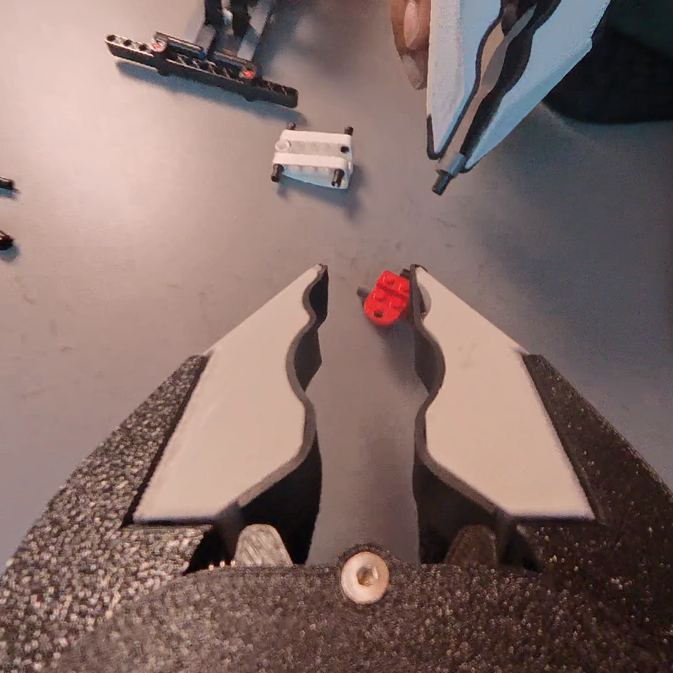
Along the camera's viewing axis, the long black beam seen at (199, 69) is 22.4 centimeters out.
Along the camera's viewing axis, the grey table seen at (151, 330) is 18.5 centimeters out.
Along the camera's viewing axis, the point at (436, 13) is 13.9 centimeters out.
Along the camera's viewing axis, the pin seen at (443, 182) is 15.2 centimeters out.
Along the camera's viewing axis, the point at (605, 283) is 22.3 centimeters out.
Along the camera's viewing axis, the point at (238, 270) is 19.9 centimeters out.
